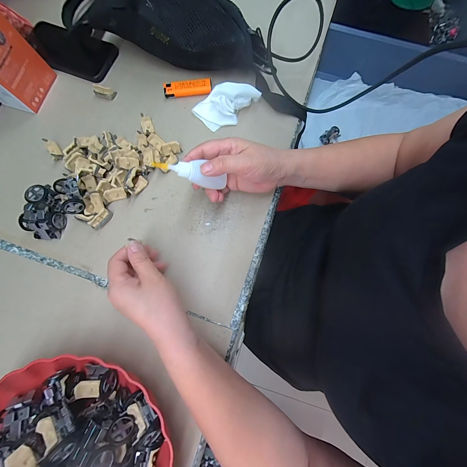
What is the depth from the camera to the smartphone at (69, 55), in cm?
39.5
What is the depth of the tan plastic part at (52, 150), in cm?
34.9
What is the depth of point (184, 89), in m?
0.362
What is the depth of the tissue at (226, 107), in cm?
35.1
